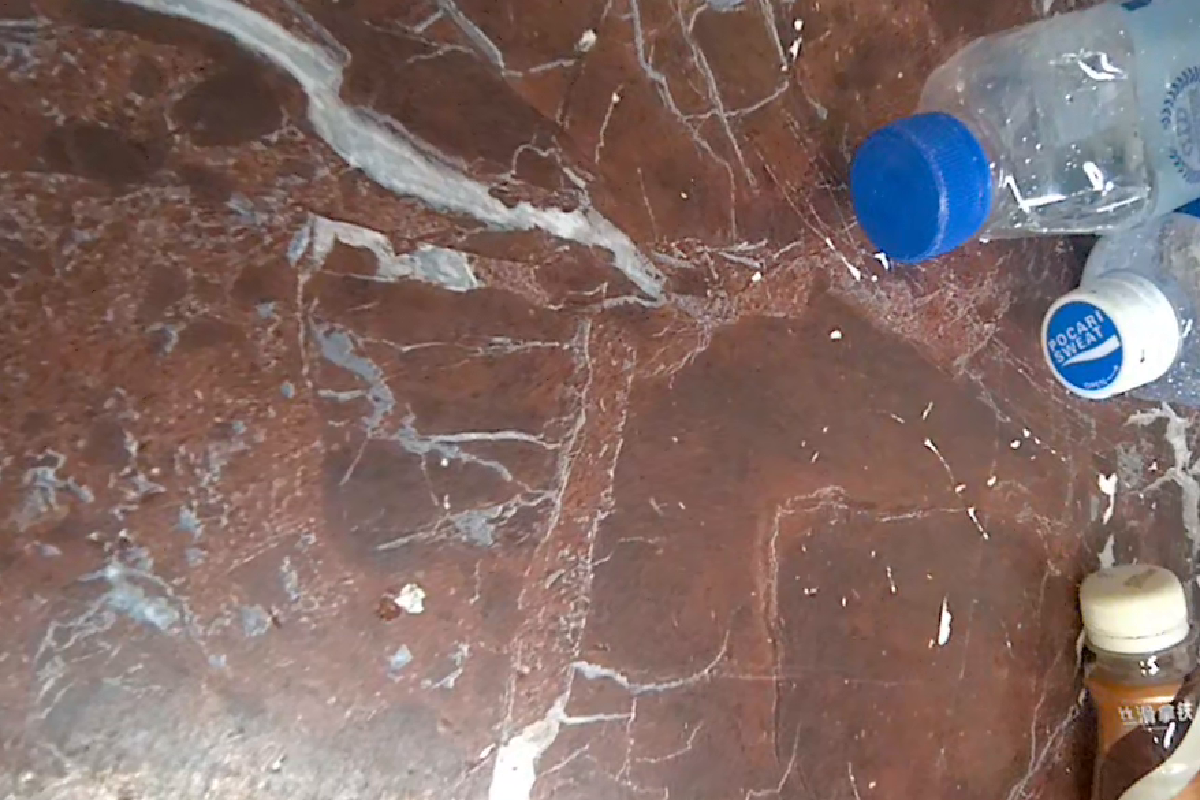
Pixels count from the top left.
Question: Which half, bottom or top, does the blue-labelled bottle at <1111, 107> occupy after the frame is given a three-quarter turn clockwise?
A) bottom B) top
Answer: B

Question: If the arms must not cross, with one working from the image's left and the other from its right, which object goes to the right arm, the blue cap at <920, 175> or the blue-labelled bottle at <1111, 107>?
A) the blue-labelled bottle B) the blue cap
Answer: A

